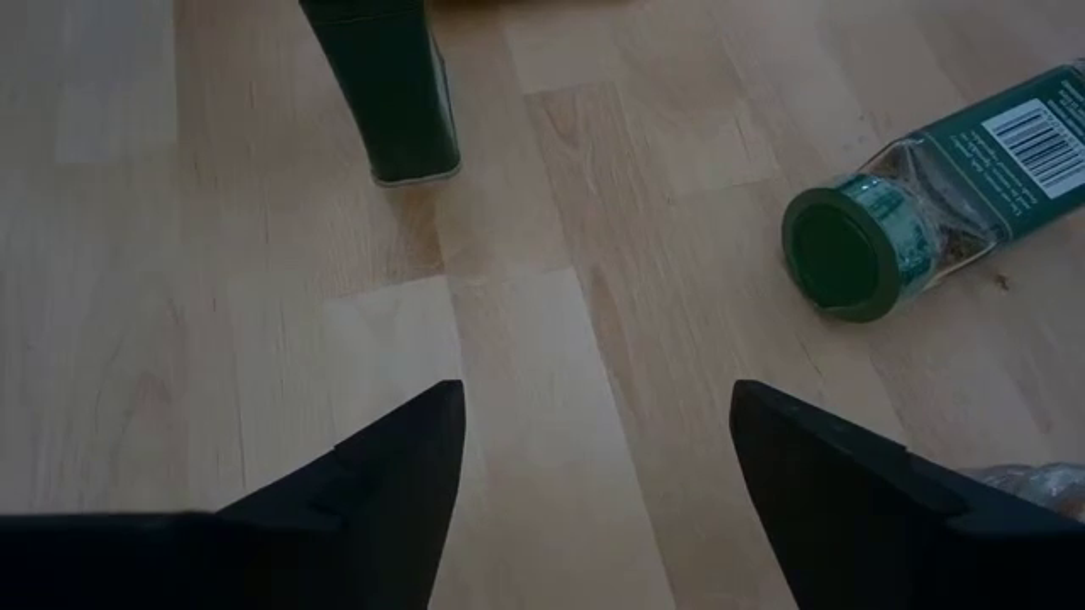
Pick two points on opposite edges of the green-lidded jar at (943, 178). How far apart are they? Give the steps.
True size: about 4.0 cm
Edges: (917, 131), (984, 252)
Apparent size = sqrt((984 - 917)^2 + (252 - 131)^2) = 138 px
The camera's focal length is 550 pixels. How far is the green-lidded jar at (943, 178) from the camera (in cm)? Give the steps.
Depth = focal length * true size / apparent size = 550 * 4.0 / 138 = 15.9 cm
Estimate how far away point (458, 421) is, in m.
0.098
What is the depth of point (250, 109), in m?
0.208
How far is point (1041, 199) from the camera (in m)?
0.156
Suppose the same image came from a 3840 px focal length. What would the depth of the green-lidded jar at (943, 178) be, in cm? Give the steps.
Depth = focal length * true size / apparent size = 3840 * 4.0 / 138 = 111.3 cm
